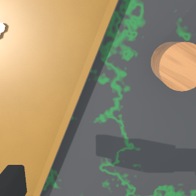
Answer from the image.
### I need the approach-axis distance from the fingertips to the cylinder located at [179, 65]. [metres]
Approximately 0.029 metres.

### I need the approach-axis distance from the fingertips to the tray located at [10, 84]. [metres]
Approximately 0.070 metres.

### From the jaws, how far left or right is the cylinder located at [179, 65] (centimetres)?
Right 3.6 centimetres.

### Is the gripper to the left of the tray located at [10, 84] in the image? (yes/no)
No.

